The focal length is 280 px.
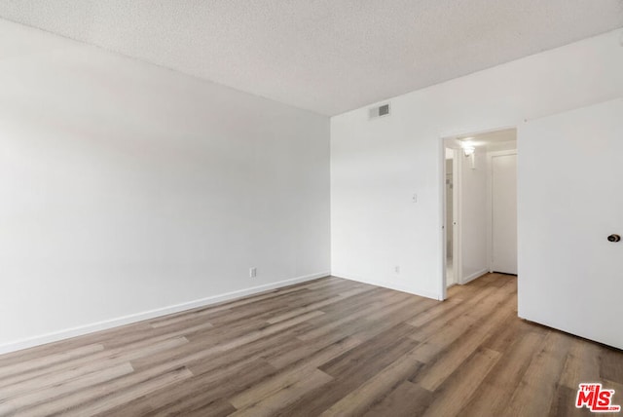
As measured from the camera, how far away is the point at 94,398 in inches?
76.5

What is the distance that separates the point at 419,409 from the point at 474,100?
3394mm

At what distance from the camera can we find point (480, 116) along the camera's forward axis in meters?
3.46

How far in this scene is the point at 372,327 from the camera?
9.87 feet

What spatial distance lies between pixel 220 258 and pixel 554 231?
3.87 metres

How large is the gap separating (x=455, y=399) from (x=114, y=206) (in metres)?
3.55

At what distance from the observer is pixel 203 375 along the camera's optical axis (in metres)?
2.19

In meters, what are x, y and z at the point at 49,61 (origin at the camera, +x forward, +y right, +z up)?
(2.72, -2.52, 1.41)

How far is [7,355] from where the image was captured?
2500 mm

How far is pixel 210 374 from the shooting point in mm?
2205

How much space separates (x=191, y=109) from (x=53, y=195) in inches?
67.5

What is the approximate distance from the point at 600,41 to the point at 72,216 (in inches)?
213

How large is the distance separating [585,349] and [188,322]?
12.8ft

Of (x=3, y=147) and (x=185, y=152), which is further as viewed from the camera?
(x=185, y=152)

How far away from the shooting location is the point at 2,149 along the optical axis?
2527 mm

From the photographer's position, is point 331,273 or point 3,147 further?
point 331,273

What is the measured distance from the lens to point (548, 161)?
2938mm

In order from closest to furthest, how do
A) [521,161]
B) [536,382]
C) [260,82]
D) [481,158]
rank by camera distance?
[536,382] → [521,161] → [260,82] → [481,158]

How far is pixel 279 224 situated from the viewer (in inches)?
177

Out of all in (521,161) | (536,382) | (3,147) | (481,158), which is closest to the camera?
(536,382)

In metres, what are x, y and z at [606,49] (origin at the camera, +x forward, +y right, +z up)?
(2.67, 2.78, 1.50)

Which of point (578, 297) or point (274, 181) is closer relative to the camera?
point (578, 297)

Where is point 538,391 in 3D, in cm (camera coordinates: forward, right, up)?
(196, 157, -126)
